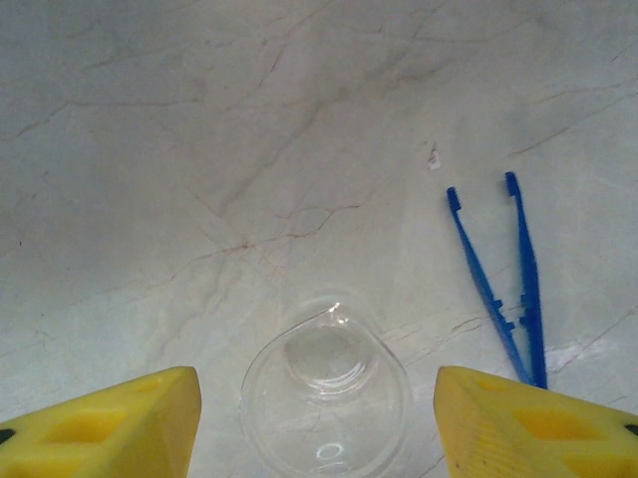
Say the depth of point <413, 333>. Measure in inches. approx. 6.5 in
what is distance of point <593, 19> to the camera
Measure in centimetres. approx. 16.1 cm
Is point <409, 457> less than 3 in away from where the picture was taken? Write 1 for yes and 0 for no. 0
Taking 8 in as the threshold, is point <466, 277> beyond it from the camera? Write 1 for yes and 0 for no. 0
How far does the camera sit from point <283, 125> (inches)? approx. 6.6 in
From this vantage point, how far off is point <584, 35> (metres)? approx. 0.162 m
